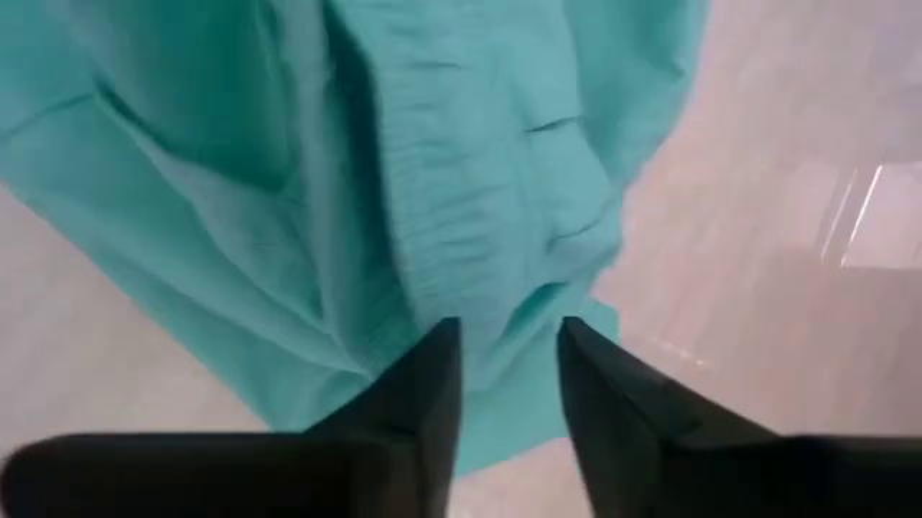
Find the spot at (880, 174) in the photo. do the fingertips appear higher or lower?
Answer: Lower.
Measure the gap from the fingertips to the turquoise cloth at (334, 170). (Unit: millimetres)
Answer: Approx. 66mm.
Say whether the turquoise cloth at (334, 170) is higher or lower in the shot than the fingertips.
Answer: Higher.
